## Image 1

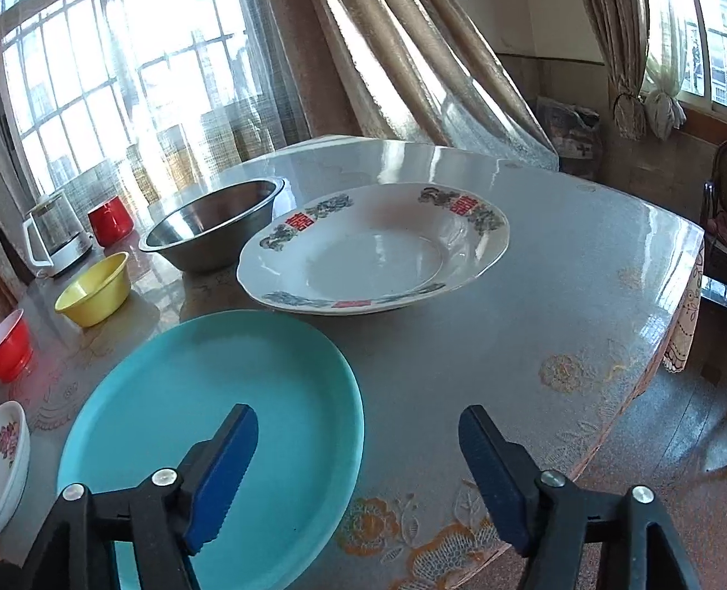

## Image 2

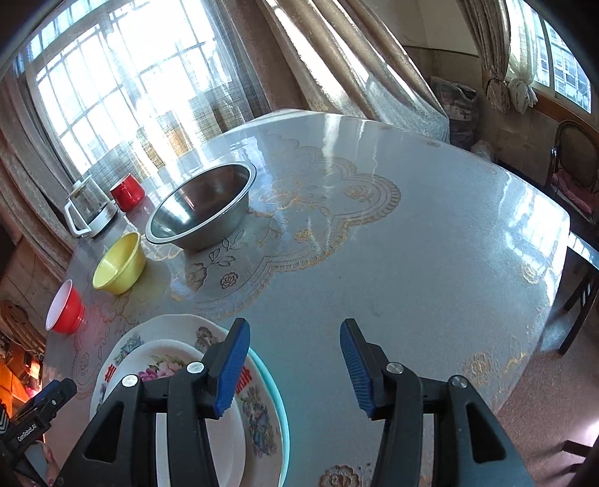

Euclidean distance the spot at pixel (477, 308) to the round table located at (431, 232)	9.4 centimetres.
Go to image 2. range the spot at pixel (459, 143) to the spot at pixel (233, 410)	214.1 centimetres.
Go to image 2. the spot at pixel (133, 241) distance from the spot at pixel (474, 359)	45.5 centimetres.
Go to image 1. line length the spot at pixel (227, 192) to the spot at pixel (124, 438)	30.8 centimetres.
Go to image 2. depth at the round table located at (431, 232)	20.6 centimetres.
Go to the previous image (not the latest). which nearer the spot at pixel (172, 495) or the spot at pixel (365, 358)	The spot at pixel (172, 495).
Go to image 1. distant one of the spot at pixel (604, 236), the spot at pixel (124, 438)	The spot at pixel (604, 236).
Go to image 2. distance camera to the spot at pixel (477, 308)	14.3 centimetres.
